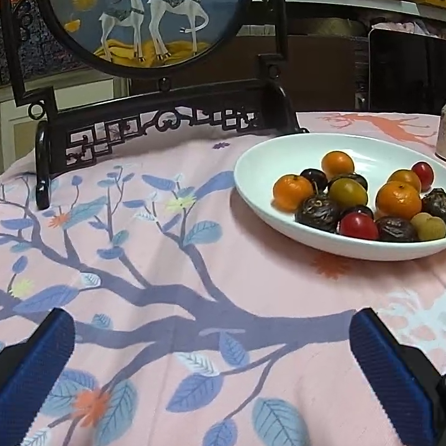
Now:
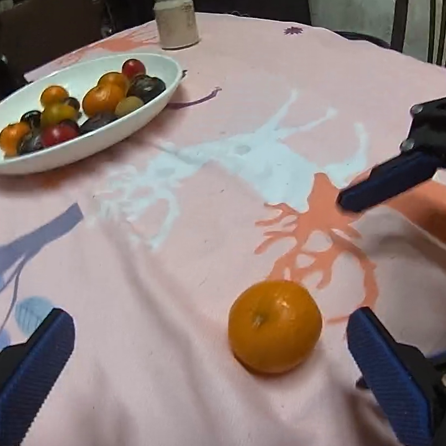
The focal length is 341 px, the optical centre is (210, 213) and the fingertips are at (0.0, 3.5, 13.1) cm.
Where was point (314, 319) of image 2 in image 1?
out of view
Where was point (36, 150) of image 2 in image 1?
[327, 228]
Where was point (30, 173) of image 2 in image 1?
[306, 245]
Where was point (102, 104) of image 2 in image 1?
[400, 207]
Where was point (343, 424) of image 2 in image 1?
out of view
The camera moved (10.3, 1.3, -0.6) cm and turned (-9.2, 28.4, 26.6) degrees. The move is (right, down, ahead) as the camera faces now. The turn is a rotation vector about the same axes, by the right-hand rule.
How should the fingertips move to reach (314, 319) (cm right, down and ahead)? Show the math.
In image 1: out of view, so can't triangulate
Depth by eye ≈ 13.5 cm
Right of the camera ≈ 4.4 cm
Down from the camera ≈ 4.5 cm
Offset = (right, down, depth) - fingertips = (4.4, 4.5, 13.5) - (0.0, 3.5, 13.1) = (4.4, 1.0, 0.4) cm
Between the fingers? maybe
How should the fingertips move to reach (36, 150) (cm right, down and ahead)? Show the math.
In image 1: (327, 228)
Lens distortion: too large to triangulate
Depth by eye ≈ 28.0 cm
Right of the camera ≈ -16.0 cm
Down from the camera ≈ -5.8 cm
Offset = (right, down, depth) - fingertips = (-16.0, -5.8, 28.0) - (0.0, 3.5, 13.1) = (-16.0, -9.3, 14.9) cm
Between the fingers? no
